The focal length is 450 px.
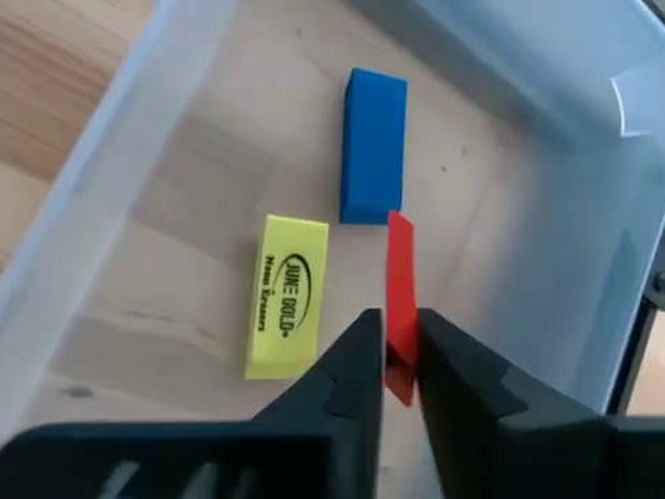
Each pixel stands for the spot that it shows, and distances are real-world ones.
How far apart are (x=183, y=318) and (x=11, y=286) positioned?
0.139 ft

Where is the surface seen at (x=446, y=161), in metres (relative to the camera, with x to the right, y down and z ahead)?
(0.043, -0.033, 0.166)

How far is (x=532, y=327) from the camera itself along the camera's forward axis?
0.172 meters

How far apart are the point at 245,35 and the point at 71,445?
130 millimetres

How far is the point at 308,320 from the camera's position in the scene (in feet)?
0.456

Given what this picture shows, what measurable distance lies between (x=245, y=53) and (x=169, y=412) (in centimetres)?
10.9

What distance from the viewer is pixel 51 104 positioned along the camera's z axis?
0.391 ft

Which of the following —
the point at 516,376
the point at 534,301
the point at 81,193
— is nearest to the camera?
the point at 516,376

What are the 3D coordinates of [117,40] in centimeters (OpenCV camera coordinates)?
(-5.8, -5.7, 12.5)

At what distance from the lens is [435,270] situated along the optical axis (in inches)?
6.49

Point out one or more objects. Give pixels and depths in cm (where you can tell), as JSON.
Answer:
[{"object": "blue eraser", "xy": [373, 146], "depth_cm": 14.4}, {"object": "red eraser", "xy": [399, 300], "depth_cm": 9.6}, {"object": "yellow eraser", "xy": [286, 294], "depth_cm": 13.6}, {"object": "clear whitish bin", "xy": [629, 96]}]

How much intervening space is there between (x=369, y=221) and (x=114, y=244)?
0.076 meters

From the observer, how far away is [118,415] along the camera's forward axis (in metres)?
0.127

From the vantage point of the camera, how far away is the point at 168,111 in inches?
5.10

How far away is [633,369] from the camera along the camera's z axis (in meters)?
0.197

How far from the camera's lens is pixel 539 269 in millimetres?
176

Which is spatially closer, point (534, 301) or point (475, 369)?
point (475, 369)

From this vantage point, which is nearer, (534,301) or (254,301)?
(254,301)
